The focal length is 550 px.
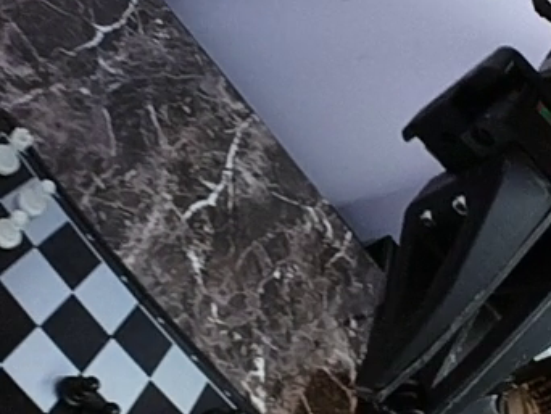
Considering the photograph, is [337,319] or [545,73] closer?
[545,73]

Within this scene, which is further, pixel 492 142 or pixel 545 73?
pixel 545 73

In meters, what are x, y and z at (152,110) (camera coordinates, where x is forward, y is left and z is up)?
(0.441, 0.101, 0.079)

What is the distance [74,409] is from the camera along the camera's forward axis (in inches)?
9.78

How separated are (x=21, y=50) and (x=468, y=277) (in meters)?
0.335

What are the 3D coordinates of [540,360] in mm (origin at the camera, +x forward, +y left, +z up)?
(712, -378, -221)

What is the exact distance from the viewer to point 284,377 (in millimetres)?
408

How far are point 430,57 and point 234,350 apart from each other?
0.379m

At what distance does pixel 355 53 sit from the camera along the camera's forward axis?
23.30 inches

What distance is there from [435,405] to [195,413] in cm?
19.5

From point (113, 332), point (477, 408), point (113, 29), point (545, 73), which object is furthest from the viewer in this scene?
point (477, 408)

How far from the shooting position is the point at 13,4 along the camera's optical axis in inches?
14.29

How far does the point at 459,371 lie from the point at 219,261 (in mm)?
286

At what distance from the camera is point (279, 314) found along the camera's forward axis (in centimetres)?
44.2

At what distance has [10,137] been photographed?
0.265 metres

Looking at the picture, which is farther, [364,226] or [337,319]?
[364,226]

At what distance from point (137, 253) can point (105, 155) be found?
0.246 feet

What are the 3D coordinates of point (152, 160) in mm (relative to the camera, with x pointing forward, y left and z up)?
(411, 93, 35)

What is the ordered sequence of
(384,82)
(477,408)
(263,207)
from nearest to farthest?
(263,207), (384,82), (477,408)

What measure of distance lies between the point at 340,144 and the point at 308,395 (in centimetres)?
32.4

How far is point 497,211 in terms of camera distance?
14.7cm

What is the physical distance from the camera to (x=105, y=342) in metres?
0.284

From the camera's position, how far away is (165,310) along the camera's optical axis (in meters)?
0.331
